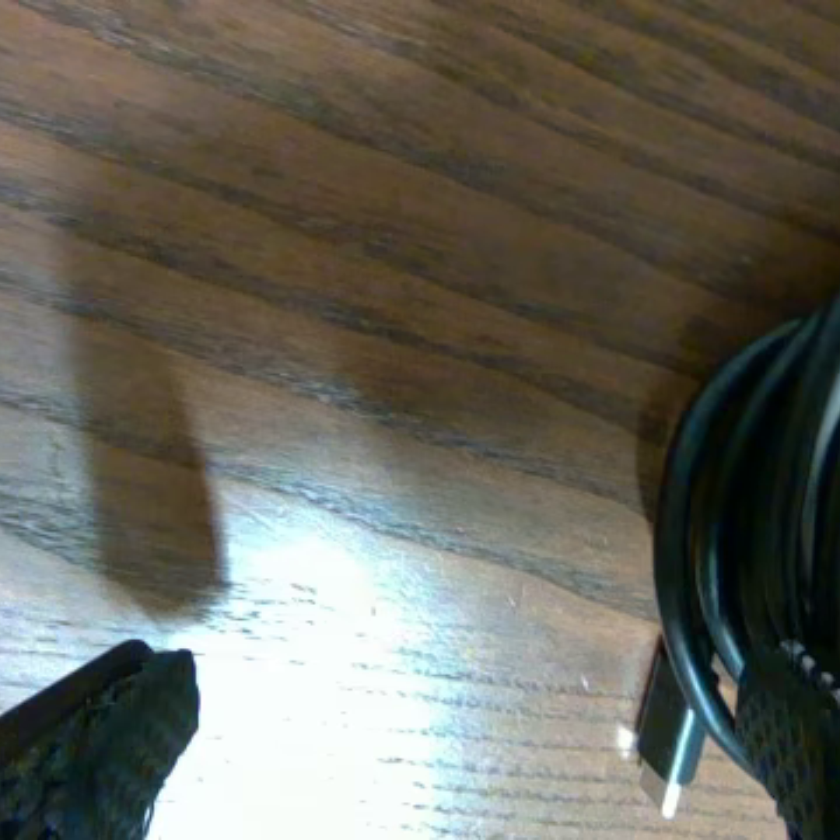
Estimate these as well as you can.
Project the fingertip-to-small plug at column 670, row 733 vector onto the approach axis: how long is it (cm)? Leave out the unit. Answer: 1.7
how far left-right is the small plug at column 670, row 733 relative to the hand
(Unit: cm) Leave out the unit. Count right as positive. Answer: 3.3
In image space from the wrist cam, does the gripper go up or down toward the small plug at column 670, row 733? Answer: down
